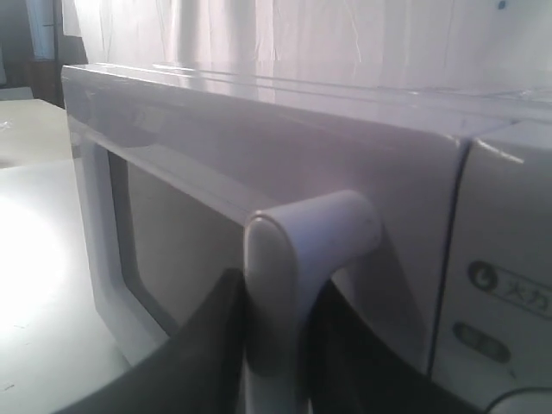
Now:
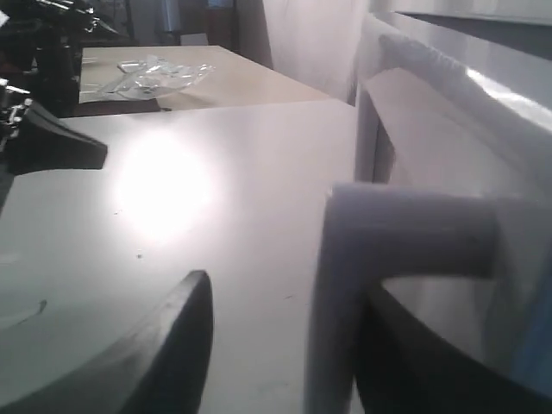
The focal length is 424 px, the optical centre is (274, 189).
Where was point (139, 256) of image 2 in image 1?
out of view
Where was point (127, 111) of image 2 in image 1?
out of view
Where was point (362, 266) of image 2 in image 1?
moved
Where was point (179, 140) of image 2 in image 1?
out of view
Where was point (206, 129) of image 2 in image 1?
out of view
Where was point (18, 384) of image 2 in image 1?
out of view
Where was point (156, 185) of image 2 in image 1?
out of view
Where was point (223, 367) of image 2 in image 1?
out of view
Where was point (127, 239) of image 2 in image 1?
out of view
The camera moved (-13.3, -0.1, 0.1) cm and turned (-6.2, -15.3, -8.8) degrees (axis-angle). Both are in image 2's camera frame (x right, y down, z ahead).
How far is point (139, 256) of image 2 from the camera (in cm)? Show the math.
Same point in image 1: out of view, so can't triangulate
Estimated depth ≈ 48.3 cm
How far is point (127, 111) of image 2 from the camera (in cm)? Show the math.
Same point in image 1: out of view, so can't triangulate
Estimated depth ≈ 98.2 cm
